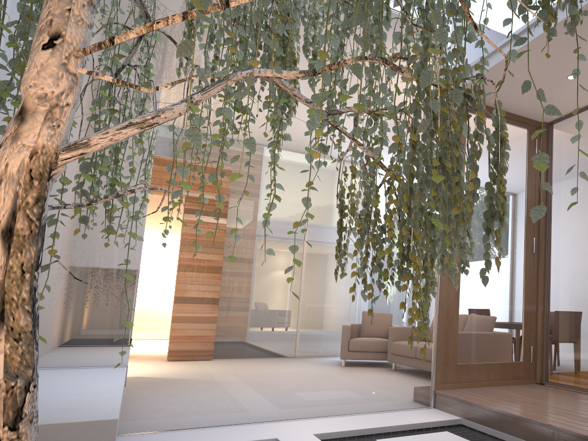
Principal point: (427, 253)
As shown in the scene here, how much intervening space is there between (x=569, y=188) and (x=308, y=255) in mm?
2384

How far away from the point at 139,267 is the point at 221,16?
6.88 ft

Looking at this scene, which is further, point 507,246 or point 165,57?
point 507,246

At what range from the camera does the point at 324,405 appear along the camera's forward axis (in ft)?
11.0

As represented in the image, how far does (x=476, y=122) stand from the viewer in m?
1.10

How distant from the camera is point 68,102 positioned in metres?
0.83

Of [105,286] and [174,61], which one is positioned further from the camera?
[174,61]

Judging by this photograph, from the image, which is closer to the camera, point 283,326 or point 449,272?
point 449,272

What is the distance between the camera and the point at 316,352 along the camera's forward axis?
3365 mm

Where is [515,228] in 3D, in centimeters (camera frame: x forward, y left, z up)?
(440, -77, 23)

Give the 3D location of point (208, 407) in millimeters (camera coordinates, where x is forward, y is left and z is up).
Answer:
(2988, 1355, -958)

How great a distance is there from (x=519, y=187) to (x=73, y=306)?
3432 mm

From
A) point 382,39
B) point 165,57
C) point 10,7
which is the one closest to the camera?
point 382,39

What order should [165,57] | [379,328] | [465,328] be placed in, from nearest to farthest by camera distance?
[165,57] → [379,328] → [465,328]

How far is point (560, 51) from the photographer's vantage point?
3408mm

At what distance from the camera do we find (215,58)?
6.09 ft

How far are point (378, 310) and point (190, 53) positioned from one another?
3196 mm

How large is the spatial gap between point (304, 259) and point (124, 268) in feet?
3.48

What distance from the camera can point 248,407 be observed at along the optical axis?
122 inches

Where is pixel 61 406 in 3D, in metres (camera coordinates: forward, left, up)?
(1.69, 1.28, -0.54)

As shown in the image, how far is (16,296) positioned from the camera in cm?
77

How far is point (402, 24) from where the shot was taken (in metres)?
0.82

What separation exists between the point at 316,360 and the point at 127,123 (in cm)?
267
